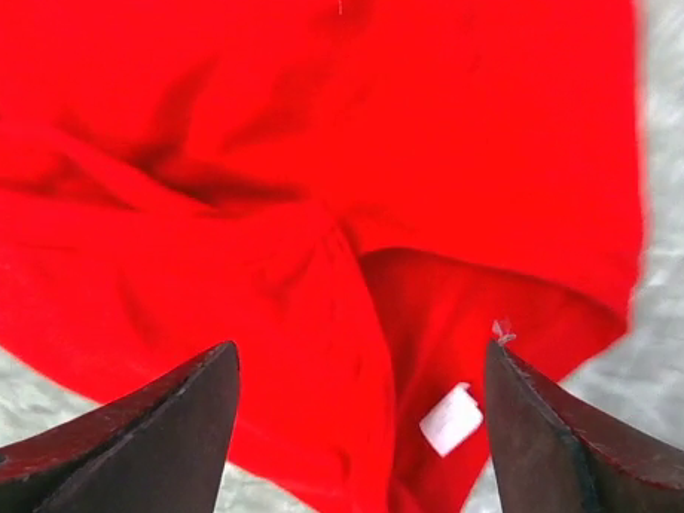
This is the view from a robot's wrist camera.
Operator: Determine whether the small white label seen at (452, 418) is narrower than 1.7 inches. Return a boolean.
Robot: true
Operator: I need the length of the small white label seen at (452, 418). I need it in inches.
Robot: 1 inch
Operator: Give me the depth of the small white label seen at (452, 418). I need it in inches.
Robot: 10 inches
